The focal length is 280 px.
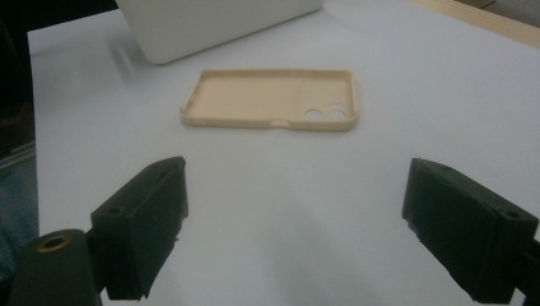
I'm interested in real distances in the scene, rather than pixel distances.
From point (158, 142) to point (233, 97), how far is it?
8.7 cm

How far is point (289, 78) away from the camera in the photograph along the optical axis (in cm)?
30.2

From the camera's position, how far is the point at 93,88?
32.3 centimetres

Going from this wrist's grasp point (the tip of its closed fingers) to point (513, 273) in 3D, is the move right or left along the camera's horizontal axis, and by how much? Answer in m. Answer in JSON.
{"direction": "right", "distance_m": 0.050}

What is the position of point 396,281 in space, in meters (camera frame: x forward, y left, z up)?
(0.166, -0.077, -0.077)

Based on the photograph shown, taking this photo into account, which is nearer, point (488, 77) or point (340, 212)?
point (340, 212)

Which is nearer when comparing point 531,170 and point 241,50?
point 531,170

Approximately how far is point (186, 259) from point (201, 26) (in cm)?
26.7

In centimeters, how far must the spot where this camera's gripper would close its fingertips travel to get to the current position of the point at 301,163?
11.7

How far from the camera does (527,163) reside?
0.209 metres

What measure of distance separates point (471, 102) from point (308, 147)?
0.162 m

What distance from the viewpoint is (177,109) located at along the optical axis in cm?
28.7

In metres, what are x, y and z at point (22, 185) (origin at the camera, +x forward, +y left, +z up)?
(0.290, 0.261, -0.034)

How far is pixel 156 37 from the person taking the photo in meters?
0.315

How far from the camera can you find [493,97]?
0.848ft

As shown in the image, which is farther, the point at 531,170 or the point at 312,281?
the point at 531,170

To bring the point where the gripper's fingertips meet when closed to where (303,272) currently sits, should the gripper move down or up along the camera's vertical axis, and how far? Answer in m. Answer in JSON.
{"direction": "down", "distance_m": 0.069}

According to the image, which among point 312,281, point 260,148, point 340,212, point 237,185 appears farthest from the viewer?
point 260,148

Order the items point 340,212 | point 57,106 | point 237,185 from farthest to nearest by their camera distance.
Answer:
point 57,106
point 237,185
point 340,212

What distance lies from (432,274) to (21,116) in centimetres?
158.9

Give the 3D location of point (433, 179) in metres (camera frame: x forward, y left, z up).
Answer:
(0.083, -0.050, -0.008)

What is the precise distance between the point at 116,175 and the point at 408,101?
0.275 metres

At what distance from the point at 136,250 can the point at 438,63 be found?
34.2 centimetres

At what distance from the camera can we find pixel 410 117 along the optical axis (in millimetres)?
251

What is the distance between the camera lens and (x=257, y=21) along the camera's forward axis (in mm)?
361

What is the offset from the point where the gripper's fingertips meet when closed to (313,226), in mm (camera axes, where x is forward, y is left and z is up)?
(81, -22, -45)

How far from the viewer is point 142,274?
66mm
